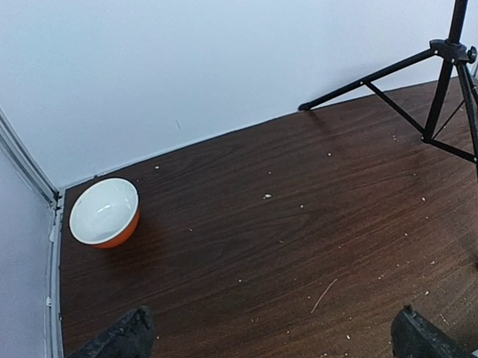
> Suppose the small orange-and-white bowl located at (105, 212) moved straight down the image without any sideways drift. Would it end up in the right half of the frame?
No.
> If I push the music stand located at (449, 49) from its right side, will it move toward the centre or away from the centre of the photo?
Toward the centre.
